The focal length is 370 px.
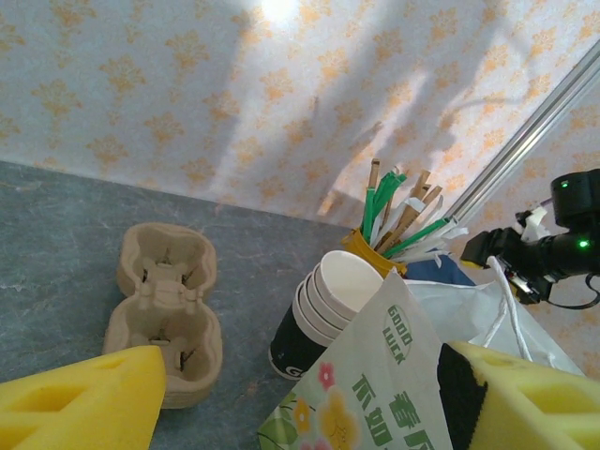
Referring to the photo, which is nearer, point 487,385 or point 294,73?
point 487,385

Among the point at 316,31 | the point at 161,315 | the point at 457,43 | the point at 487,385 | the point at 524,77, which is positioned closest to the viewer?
the point at 487,385

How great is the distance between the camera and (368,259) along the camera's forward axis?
21.90 inches

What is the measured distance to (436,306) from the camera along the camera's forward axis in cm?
28.7

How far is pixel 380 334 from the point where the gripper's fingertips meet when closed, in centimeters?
17.1

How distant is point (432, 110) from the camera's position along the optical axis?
70.0 cm

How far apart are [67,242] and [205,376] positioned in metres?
0.26

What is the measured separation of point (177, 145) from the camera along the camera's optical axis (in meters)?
0.60

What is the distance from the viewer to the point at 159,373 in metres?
0.09

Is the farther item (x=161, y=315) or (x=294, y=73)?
(x=294, y=73)

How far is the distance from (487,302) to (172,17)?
1.627 feet

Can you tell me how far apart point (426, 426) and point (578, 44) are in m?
0.81

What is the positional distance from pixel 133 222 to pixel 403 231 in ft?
1.35

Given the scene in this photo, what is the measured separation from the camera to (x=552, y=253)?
0.47 m

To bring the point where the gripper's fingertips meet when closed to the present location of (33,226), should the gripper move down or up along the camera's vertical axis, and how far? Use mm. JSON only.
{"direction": "up", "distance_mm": 34}

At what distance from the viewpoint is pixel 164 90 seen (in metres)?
0.54

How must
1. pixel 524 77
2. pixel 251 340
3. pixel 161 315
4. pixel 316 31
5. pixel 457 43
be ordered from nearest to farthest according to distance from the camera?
1. pixel 161 315
2. pixel 251 340
3. pixel 316 31
4. pixel 457 43
5. pixel 524 77

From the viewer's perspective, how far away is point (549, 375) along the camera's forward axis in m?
0.07

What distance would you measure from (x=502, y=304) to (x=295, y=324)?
0.678 feet

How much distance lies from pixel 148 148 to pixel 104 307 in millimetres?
277

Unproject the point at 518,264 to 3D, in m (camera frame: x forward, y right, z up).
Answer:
(0.518, 0.316, -0.055)

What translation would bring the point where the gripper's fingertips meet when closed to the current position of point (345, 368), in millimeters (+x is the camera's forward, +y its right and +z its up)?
(184, 37, -73)

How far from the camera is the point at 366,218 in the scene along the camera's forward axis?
0.55m

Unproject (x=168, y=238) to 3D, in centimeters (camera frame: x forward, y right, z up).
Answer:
(45.2, -15.6, -1.6)

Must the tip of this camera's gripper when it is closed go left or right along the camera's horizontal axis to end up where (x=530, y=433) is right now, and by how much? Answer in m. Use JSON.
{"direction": "right", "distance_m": 0.036}

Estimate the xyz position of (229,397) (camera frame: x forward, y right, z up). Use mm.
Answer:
(405, -73, -189)
